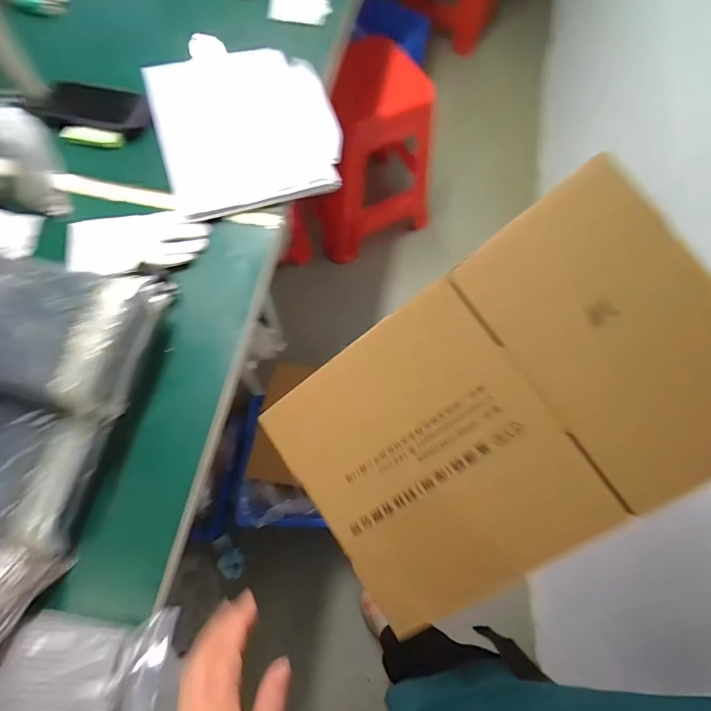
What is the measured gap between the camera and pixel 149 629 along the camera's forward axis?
405 millimetres

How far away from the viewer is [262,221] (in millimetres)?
590

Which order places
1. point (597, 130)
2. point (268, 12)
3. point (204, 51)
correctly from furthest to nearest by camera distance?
point (597, 130), point (268, 12), point (204, 51)

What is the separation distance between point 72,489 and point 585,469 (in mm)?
502

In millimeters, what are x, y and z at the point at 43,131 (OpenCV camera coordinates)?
(-430, -309, 572)

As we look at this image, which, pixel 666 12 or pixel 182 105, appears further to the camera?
pixel 666 12

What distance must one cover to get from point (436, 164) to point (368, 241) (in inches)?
19.56

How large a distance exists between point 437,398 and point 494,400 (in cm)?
5.3

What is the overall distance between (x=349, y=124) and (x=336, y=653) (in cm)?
140.9

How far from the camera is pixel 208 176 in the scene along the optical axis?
0.614 m

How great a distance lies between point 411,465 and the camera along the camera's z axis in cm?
41.6

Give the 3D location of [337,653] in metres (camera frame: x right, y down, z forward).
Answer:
(-0.045, 0.758, 1.058)

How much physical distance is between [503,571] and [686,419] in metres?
0.211

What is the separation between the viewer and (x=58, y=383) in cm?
40.3

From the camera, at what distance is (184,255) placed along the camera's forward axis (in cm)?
55.0

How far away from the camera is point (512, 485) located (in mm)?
378

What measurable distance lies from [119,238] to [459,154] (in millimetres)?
1457

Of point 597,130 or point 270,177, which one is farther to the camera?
point 597,130

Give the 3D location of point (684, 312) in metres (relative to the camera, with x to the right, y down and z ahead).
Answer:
(0.245, -0.032, 0.309)

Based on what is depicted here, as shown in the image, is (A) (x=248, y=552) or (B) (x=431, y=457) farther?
(A) (x=248, y=552)

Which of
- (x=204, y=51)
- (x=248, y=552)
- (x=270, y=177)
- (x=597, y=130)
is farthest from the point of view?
(x=248, y=552)

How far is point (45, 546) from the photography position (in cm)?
40.9

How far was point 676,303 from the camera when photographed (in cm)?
31.4
